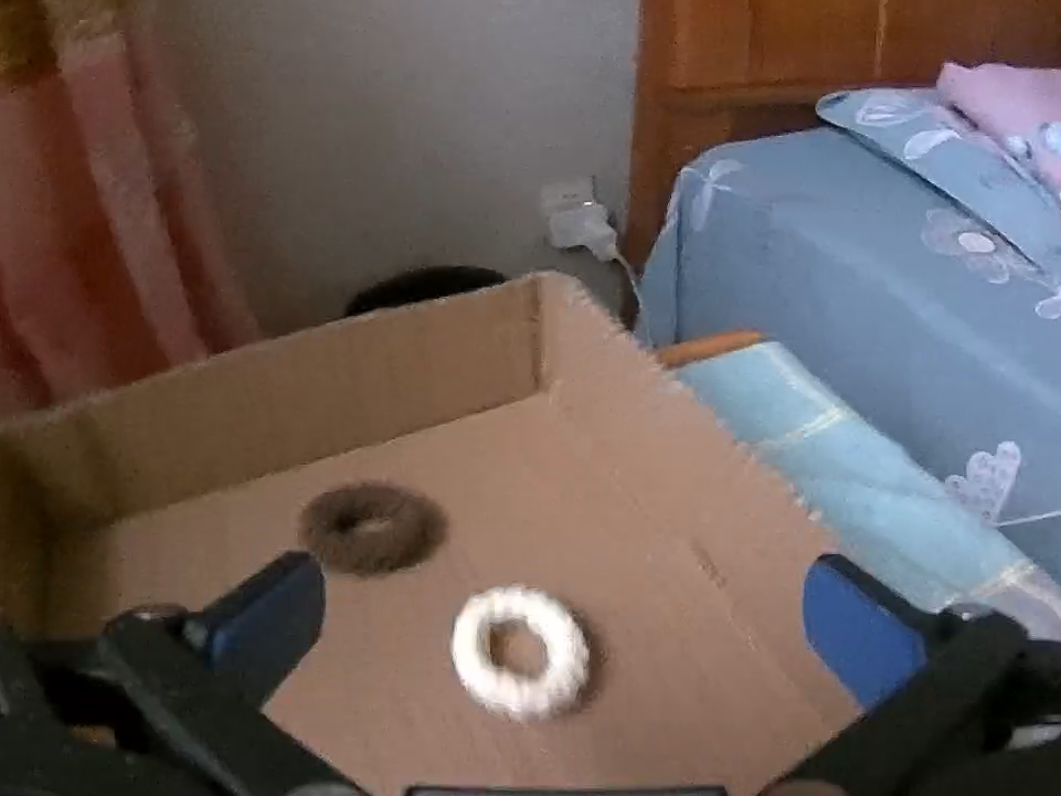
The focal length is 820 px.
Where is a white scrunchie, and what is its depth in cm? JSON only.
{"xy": [504, 690], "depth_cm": 23.7}
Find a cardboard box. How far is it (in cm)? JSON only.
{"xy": [576, 471], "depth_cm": 34.5}
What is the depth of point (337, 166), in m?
1.004
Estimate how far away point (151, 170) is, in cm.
59.8
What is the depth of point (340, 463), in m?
0.347
